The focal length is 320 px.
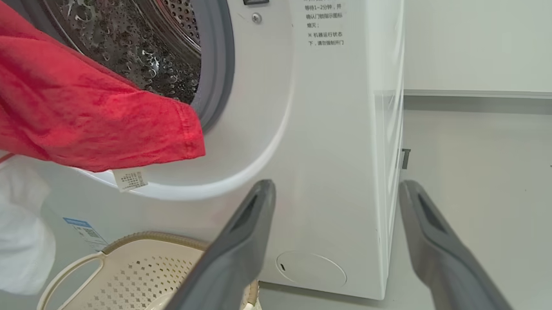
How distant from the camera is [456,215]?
1.902 feet

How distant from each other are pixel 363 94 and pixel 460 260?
21.5 centimetres

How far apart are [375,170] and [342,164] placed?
0.112ft

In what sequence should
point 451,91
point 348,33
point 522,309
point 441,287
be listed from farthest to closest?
1. point 451,91
2. point 522,309
3. point 348,33
4. point 441,287

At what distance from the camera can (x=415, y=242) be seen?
8.7cm

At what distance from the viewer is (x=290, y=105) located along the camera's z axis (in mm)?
301

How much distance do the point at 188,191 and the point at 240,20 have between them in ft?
0.78

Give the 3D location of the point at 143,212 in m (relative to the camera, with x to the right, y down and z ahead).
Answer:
(-0.195, 0.087, 0.494)

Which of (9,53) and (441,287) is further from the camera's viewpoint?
(9,53)

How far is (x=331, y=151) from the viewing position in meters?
0.31

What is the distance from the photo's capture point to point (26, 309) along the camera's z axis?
642 millimetres

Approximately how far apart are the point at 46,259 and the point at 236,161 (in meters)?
0.20

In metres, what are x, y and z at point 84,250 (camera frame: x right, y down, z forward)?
(-0.417, 0.211, 0.732)

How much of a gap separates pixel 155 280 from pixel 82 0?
486 mm

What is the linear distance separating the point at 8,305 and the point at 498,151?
111.9 centimetres

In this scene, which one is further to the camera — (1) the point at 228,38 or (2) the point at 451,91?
(2) the point at 451,91

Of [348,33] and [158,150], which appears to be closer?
[348,33]

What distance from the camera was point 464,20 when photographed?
70.7 cm

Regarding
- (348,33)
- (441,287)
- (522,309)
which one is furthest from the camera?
(522,309)

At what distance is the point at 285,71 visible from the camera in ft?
0.98

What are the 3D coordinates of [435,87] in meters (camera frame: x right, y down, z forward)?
(0.431, -0.188, 0.820)

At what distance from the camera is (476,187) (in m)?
0.63

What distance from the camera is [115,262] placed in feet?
1.70
